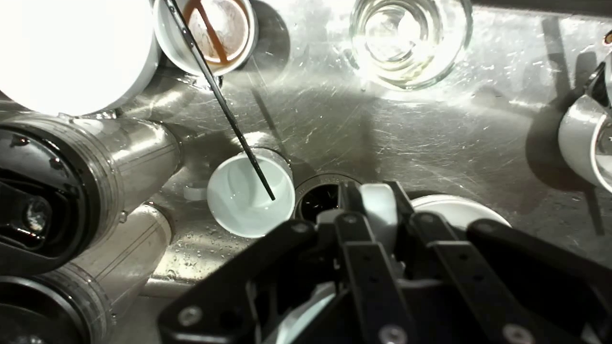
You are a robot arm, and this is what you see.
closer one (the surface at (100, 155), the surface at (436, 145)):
The surface at (100, 155)
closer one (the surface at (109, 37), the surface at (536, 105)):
The surface at (109, 37)
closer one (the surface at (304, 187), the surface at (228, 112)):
The surface at (228, 112)
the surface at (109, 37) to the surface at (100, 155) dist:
13 cm
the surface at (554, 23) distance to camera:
35 cm
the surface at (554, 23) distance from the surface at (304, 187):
31 cm
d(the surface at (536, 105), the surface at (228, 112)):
33 cm
